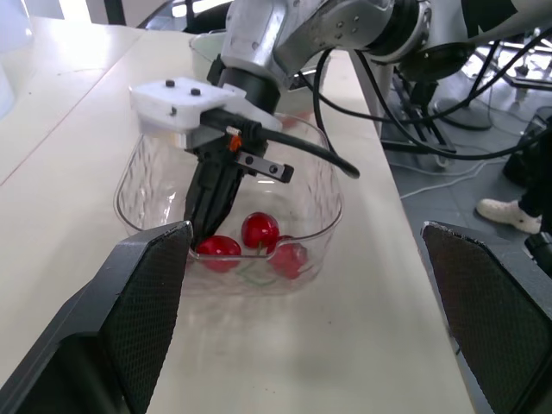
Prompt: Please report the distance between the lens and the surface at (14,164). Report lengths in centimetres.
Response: 33.7 cm

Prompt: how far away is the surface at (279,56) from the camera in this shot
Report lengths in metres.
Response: 0.239 m

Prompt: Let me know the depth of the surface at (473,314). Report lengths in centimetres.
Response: 7.7 cm

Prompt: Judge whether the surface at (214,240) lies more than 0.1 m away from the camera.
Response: yep

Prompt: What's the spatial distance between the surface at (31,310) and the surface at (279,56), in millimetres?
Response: 245 mm

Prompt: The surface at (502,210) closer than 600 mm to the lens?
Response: nope

